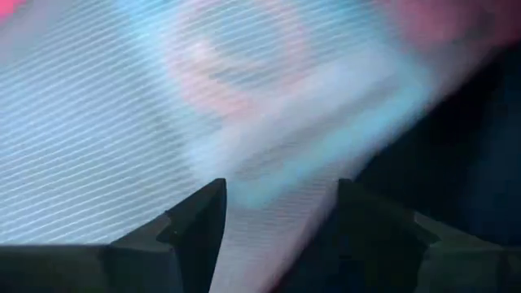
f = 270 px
Operator: How far above or below the gripper's pointing line does the pouch seen at <164, 98> sit in the in-hand camera? Roughly is fine.
Robot: up 29 mm
Operator: How deep is the pouch seen at <164, 98> relative to the fingertips, in the gripper's pointing direction? Roughly is fine.
Robot: approx. 49 mm
Operator: Where does the pouch seen at <164, 98> sit, left or right, with respect to the gripper?
Robot: left
